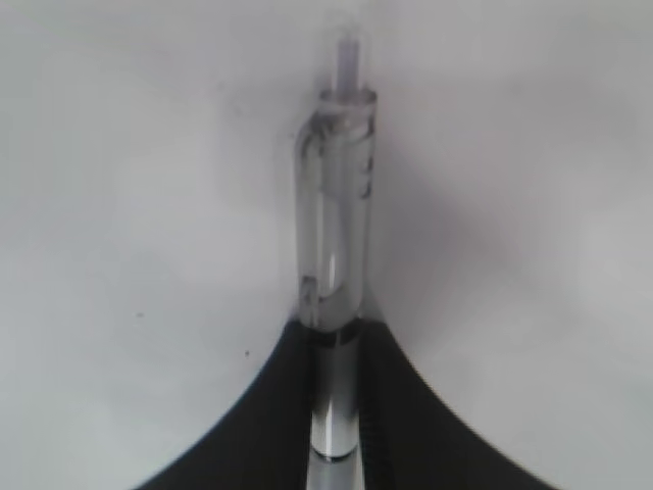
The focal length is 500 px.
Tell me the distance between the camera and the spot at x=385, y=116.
98 millimeters
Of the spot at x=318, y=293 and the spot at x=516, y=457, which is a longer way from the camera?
The spot at x=516, y=457
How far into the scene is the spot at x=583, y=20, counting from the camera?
91 millimeters
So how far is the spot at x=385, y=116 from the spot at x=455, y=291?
42 millimeters
